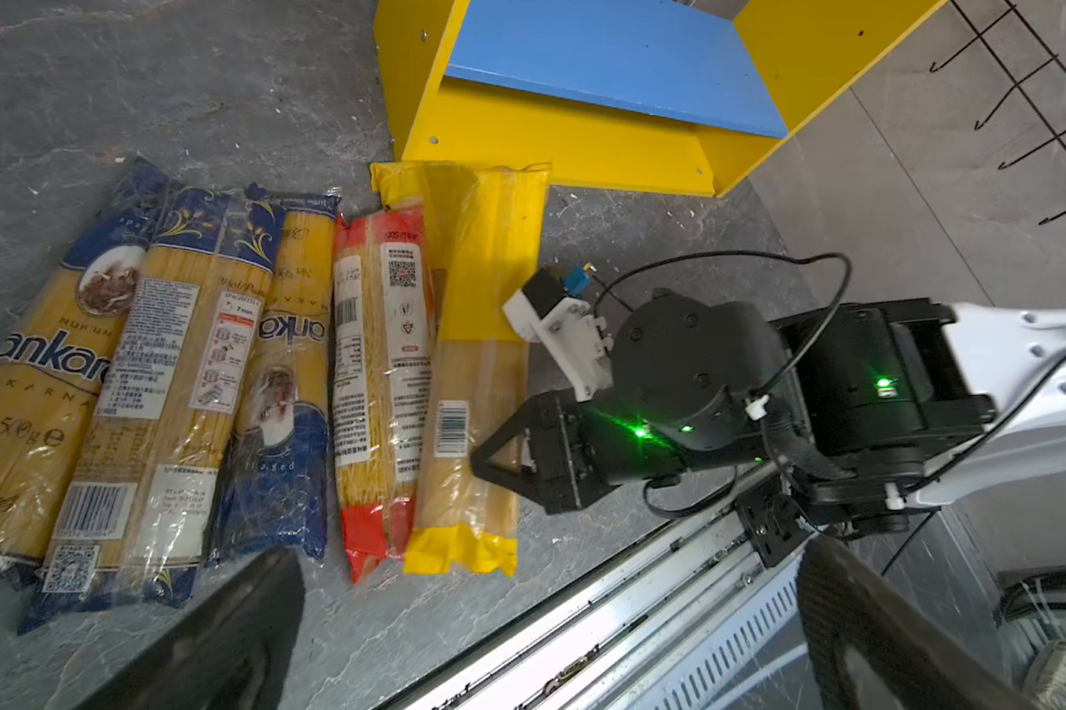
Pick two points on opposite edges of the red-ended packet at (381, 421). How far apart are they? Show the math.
Physical size ≈ 26.5 cm
Edges: (379, 559), (386, 211)
Size in pixels = √((386 - 379)² + (559 - 211)²) = 348 px
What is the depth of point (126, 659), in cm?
30.4
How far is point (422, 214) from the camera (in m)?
0.49
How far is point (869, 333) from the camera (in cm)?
26.6
